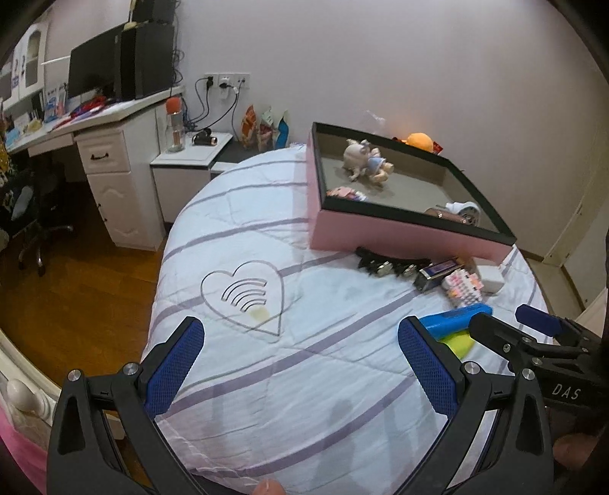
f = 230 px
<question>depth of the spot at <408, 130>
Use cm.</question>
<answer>106.2 centimeters</answer>
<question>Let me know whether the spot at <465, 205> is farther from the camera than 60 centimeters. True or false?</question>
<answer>False</answer>
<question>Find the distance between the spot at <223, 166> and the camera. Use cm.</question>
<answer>93.8 centimeters</answer>
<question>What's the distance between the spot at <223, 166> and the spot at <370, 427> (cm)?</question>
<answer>102.3 centimeters</answer>
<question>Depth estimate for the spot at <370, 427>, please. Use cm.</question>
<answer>11.4 centimeters</answer>
